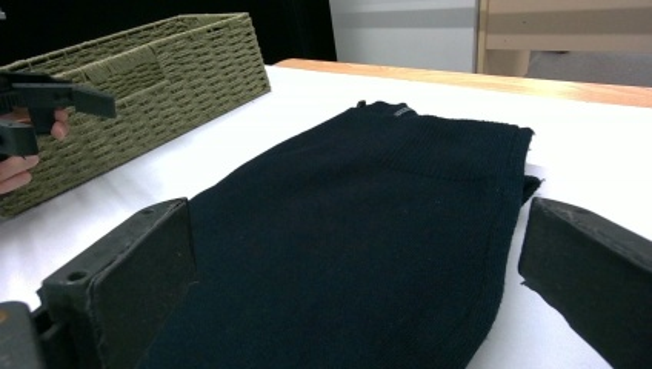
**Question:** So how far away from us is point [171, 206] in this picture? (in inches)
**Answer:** approximately 3.3 in

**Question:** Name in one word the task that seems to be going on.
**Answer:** Folding

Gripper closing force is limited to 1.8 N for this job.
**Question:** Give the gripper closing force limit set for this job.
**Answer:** 1.8 N

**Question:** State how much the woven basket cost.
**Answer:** Can't tell from the photo

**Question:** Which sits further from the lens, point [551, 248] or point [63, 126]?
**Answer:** point [63, 126]

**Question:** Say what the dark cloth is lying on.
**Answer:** A white tabletop

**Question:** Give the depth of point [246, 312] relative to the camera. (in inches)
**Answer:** approximately 7.7 in

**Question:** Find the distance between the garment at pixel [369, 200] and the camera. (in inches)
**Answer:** approximately 9.8 in

